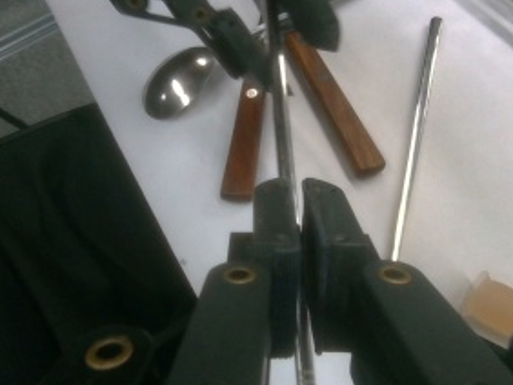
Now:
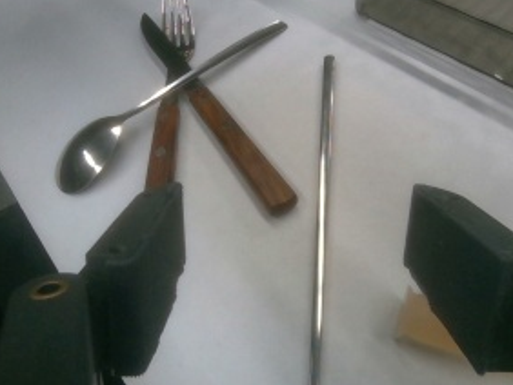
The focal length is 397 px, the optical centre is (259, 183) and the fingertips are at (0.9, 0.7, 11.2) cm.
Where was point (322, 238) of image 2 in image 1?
[403, 208]
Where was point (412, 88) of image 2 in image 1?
out of view
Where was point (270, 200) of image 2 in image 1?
[359, 163]
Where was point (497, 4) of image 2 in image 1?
out of view
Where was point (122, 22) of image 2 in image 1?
out of view
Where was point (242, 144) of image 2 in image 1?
[337, 101]
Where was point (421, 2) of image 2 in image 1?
out of view
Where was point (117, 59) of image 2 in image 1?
out of view
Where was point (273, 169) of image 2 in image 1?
[365, 132]
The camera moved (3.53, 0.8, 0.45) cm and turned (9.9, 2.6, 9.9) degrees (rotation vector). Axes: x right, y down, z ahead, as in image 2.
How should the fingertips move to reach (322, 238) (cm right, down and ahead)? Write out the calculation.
Same point in image 1: (403, 208)
Lens distortion: small
Corrected for the turn = (403, 208) rotated by (-9.9, -2.6, -9.9) degrees = (394, 253)
Parallax in x = 394 - 322 = 72 px
Pixels from centre = 394 - 259 = 135 px
Depth = (focal length * move right - pixels from centre * move ahead) / parallax = (397 * 3.53 - 135 * 0.45) / 72 = (1401.41 - 60.75) / 72 = 1340.66 / 72 = 18.6 cm
Right of the camera = (x - centre x) * depth / focal length = (322 - 259) * 18.6 / 397 = 3.0 cm
Down from the camera = (y - centre y) * depth / focal length = (238 - 183) * 18.6 / 397 = 2.6 cm
Offset = (right, down, depth) - fingertips = (3.0, 2.6, 18.6) - (0.9, 0.7, 11.2) = (2.1, 1.9, 7.4) cm
Between the fingers? no
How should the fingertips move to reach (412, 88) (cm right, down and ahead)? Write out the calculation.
Same point in image 1: out of view, so can't triangulate
Depth by eye ≈ 23.1 cm
Right of the camera = (x - centre x) * depth / focal length = (412 - 259) * 23.1 / 397 = 8.9 cm
Down from the camera = (y - centre y) * depth / focal length = (88 - 183) * 23.1 / 397 = -5.5 cm
Offset = (right, down, depth) - fingertips = (8.9, -5.5, 23.1) - (0.9, 0.7, 11.2) = (8.0, -6.2, 11.9) cm
Between the fingers? no
